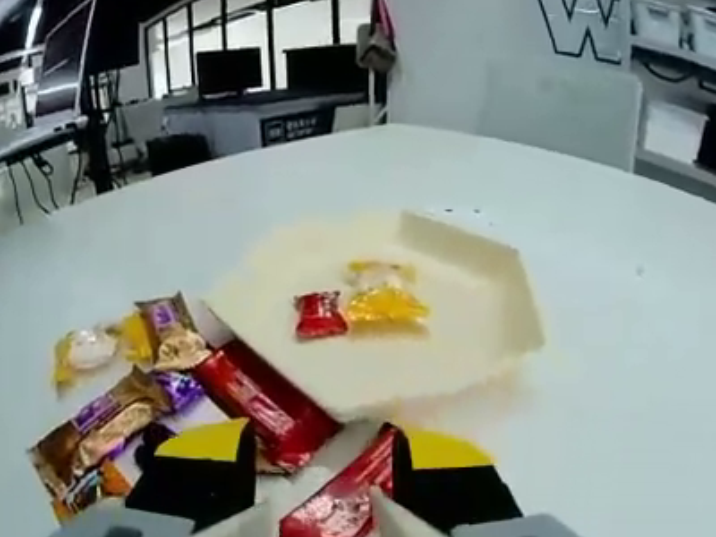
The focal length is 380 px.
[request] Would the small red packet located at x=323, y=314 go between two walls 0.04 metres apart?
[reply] Yep
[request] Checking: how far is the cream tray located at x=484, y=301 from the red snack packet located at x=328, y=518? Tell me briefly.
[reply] Estimated: 0.19 metres.
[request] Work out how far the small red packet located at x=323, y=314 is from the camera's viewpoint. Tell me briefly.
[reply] Close to 0.23 metres.
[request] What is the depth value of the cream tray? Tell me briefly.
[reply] It's roughly 0.25 metres from the lens.
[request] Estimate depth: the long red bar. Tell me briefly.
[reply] It's about 0.17 metres away.
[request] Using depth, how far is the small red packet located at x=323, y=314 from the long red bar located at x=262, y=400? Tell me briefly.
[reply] Somewhere around 0.07 metres.
